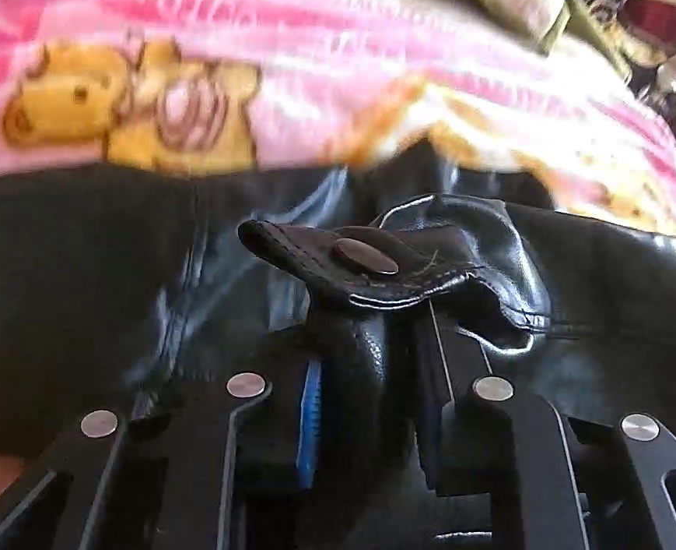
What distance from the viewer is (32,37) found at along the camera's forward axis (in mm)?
313

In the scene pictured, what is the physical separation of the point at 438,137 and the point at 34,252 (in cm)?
35.7

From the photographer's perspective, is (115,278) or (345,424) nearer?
(345,424)

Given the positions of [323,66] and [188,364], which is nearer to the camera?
[188,364]

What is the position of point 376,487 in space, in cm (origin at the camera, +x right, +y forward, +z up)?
(0.8, 10.8, -5.2)

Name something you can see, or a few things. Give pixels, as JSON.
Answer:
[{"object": "black leather jacket", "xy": [563, 276]}]

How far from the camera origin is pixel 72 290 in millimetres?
211

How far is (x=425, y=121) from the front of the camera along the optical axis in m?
0.441

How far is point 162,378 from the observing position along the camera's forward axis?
0.697 ft

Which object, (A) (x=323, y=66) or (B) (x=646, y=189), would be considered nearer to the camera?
(A) (x=323, y=66)

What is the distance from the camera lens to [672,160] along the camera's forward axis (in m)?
0.653

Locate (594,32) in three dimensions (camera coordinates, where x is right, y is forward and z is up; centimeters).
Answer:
(58.8, 87.3, 52.9)

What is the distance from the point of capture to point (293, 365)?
0.300ft

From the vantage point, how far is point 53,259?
0.215 meters

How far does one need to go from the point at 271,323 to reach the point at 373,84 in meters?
0.291

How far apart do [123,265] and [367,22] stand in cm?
45.0

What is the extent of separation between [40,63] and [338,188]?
0.861 feet

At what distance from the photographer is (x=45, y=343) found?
19.1 centimetres
